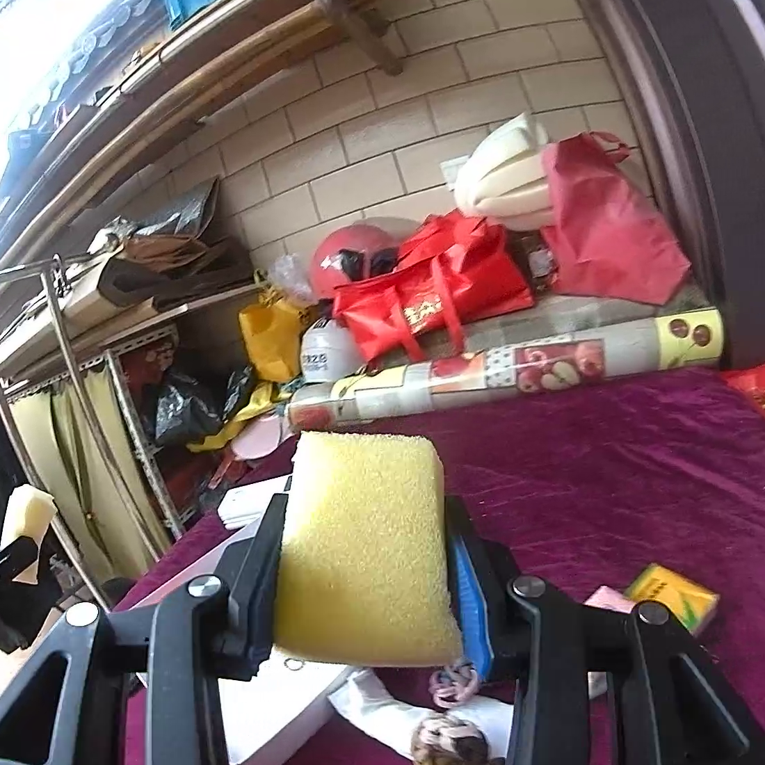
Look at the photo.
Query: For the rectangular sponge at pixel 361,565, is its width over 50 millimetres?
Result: No
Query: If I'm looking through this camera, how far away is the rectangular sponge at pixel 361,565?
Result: About 91 millimetres
